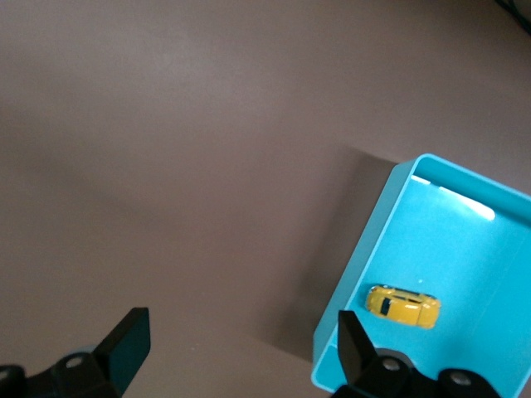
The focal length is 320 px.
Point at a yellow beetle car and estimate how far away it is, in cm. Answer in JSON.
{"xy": [401, 306], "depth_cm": 44.8}
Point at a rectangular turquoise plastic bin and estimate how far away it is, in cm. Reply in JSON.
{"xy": [446, 235], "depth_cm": 47.5}
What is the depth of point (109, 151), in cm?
49.1
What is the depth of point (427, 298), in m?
0.462
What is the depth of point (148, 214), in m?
0.497
